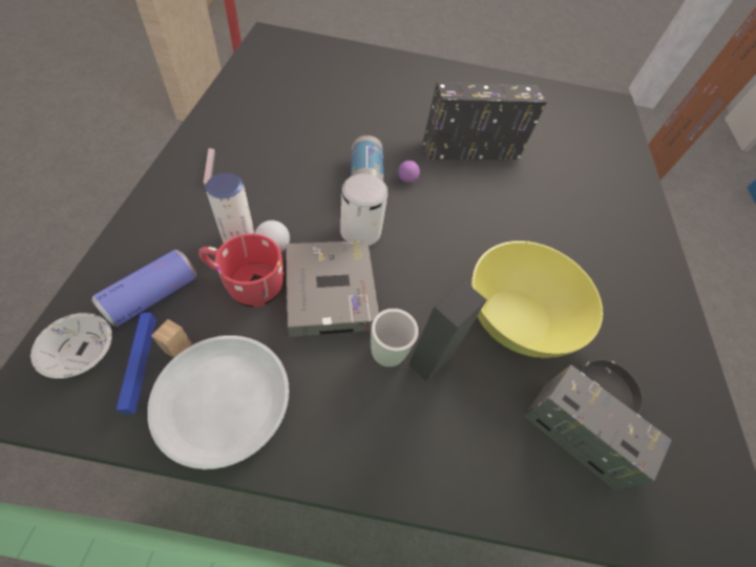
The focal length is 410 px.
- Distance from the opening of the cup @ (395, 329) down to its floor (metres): 0.07
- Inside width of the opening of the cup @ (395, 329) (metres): 0.06
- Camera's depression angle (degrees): 56
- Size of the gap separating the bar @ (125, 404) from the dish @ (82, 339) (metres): 0.03
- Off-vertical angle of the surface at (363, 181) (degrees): 90
